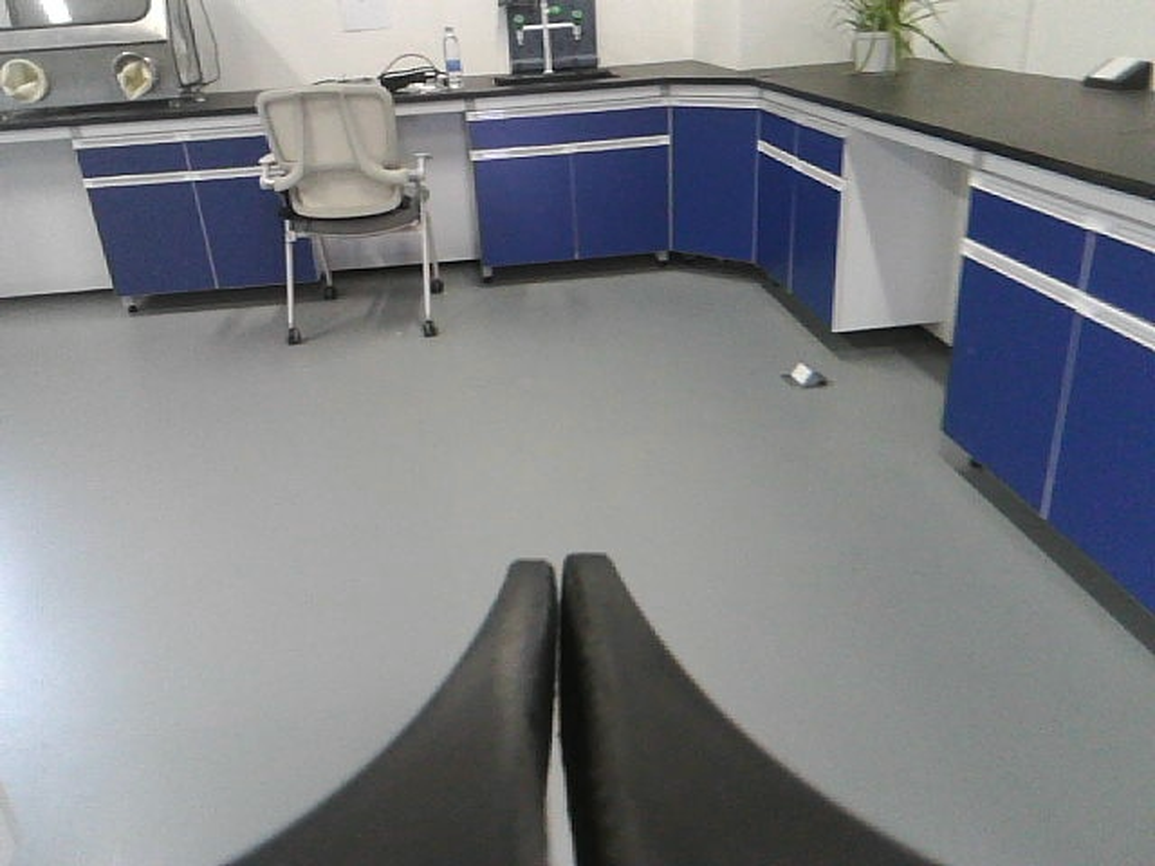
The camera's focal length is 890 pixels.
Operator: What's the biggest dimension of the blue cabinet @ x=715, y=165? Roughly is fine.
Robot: 55 centimeters.
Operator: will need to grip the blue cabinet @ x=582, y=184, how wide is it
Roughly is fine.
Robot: 75 centimeters.
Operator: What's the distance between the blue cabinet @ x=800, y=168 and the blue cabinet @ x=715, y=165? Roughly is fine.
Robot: 58 centimeters.
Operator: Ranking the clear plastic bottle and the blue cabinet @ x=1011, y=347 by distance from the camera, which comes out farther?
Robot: The clear plastic bottle.
